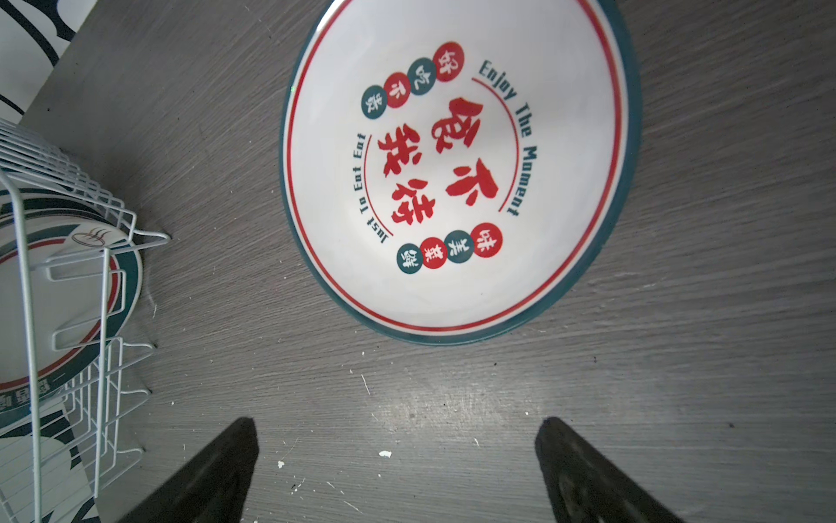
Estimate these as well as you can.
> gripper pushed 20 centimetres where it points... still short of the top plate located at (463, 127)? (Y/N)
N
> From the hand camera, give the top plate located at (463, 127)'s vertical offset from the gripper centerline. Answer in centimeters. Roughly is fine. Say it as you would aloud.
eight centimetres up
